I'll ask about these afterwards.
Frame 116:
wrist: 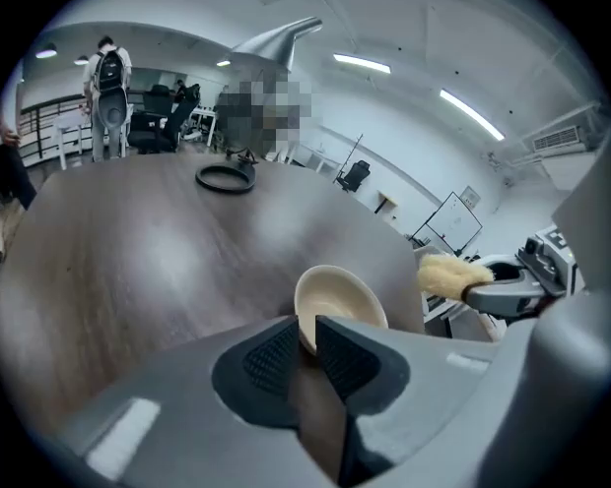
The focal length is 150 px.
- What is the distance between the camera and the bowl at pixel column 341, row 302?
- 7.2 inches.
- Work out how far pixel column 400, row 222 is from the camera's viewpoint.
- 131.6 inches.
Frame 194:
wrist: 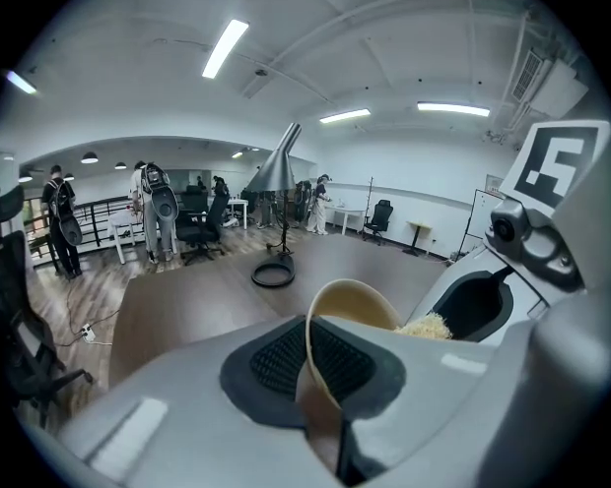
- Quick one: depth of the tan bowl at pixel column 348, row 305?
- 5.9 inches.
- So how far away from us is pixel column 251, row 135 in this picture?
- 116.1 inches.
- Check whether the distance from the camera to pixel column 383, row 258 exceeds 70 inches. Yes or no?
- No.
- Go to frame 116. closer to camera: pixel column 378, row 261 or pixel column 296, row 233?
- Pixel column 296, row 233.
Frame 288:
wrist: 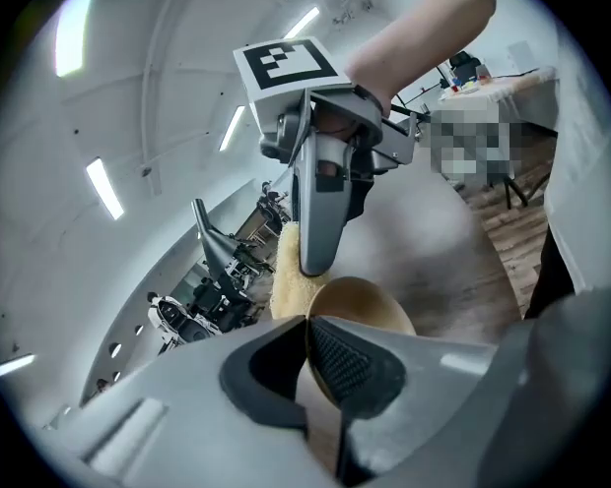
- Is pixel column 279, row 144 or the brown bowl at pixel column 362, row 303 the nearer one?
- Pixel column 279, row 144.
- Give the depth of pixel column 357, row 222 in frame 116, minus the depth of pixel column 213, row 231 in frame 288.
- 3.0 inches.
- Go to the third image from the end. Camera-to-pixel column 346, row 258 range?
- 12.1 inches.
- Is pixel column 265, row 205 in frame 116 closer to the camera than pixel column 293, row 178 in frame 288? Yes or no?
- No.
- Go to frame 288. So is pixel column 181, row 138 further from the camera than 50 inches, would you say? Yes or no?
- Yes.
